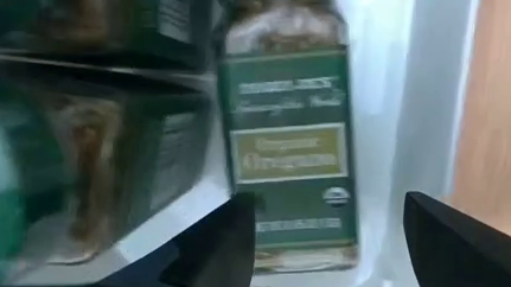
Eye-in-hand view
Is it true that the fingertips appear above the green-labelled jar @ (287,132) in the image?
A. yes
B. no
B.
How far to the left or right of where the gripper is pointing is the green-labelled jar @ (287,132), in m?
0.013 meters to the left
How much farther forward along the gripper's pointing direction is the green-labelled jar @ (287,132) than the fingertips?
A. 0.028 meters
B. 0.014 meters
B.
